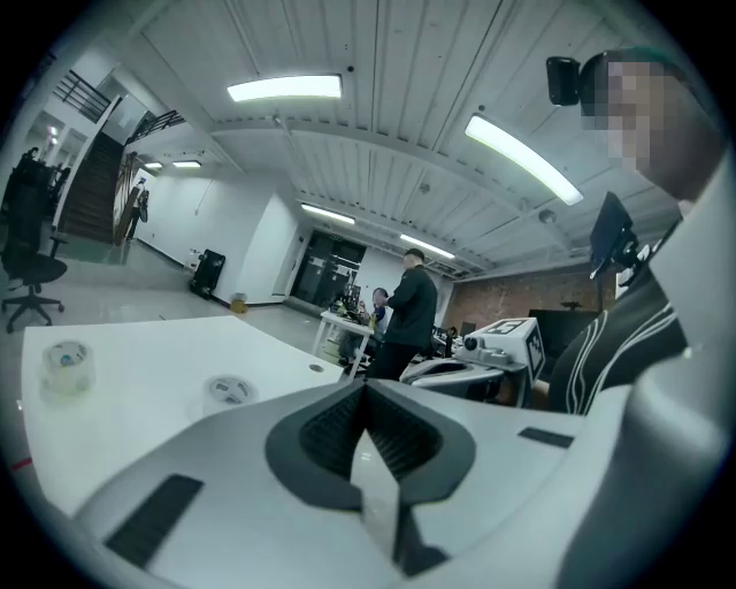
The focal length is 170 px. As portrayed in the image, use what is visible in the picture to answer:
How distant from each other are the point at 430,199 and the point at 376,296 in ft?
5.125

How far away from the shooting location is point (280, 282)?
3691mm

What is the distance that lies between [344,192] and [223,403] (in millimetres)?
3200

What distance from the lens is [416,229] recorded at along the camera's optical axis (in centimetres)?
314.2

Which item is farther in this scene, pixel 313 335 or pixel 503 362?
pixel 313 335

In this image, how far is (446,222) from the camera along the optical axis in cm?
255.6

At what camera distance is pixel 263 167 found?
93.79 inches

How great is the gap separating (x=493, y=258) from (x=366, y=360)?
9.901 feet

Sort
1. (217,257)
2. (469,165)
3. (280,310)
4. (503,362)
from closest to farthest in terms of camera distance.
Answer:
(503,362)
(469,165)
(217,257)
(280,310)

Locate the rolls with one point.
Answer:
(64, 361)

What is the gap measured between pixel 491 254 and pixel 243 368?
3.754 m

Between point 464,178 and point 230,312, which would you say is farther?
point 230,312

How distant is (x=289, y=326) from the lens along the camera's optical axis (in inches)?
110.79

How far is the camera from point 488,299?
2936mm

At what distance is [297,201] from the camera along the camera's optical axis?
320.0 cm

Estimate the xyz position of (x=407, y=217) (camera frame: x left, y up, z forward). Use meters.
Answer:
(-0.719, 1.342, 2.900)

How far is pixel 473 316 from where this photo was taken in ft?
10.428

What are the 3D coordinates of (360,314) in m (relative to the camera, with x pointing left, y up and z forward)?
(0.067, -0.215, 1.725)
